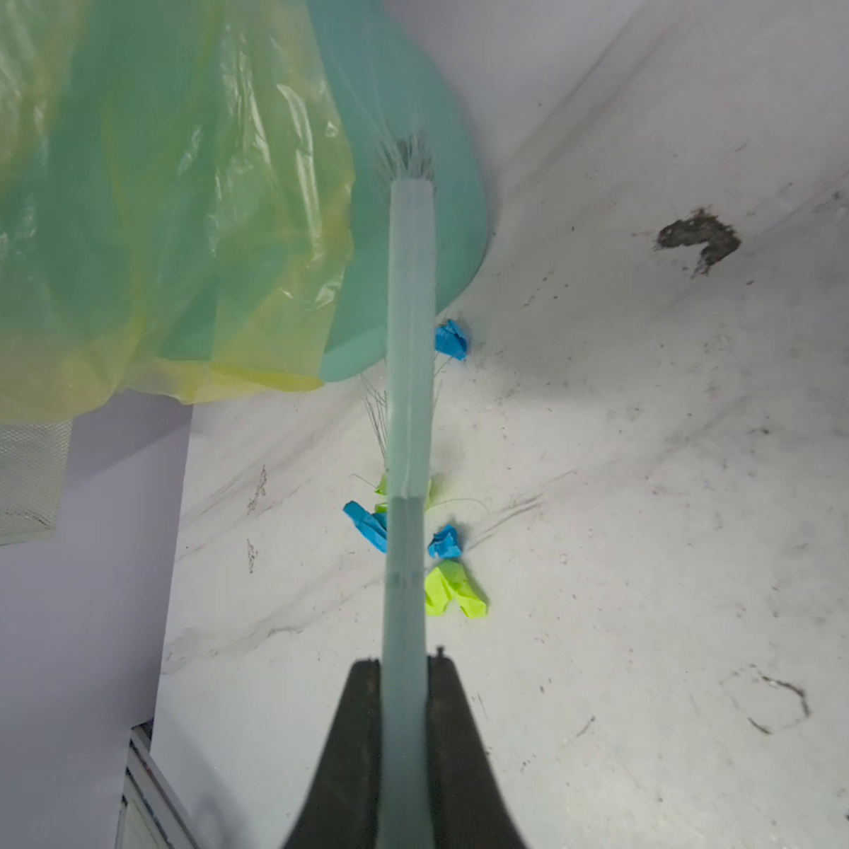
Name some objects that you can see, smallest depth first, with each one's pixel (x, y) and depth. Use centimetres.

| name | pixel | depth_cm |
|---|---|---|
| lime green crumpled paper | [448, 581] | 25.8 |
| blue crumpled paper | [444, 545] | 26.7 |
| blue crumpled paper | [372, 526] | 28.2 |

